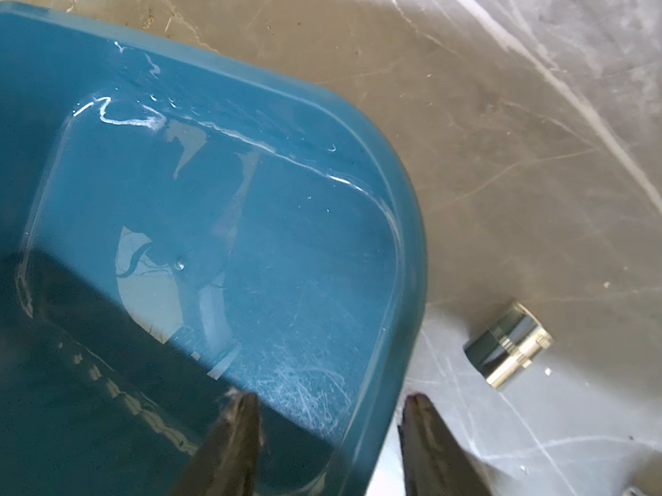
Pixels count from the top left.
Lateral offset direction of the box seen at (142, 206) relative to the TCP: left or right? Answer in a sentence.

The answer is left.

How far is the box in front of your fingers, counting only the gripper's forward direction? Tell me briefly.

About 0.118 metres, forward only.

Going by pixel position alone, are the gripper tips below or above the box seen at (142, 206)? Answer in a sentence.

The gripper tips appear below the box seen at (142, 206) in the picture.

